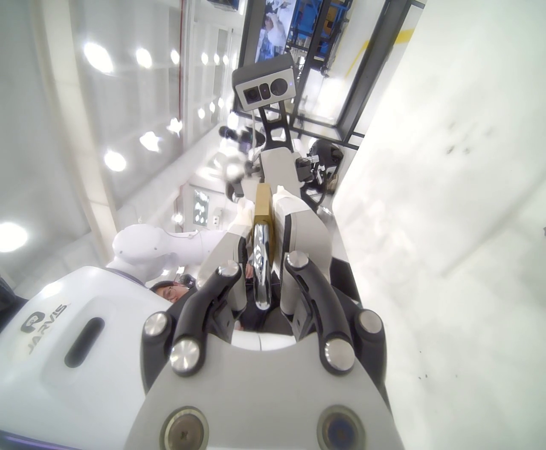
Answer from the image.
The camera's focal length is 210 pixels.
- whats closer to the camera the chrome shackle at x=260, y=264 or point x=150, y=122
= chrome shackle at x=260, y=264
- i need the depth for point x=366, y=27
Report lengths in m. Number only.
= 2.65
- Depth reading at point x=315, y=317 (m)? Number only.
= 0.07
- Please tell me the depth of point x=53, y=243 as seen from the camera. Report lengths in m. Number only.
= 2.75
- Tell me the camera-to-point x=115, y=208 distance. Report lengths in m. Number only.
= 3.34
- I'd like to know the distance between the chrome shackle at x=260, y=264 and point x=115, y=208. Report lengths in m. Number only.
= 4.10
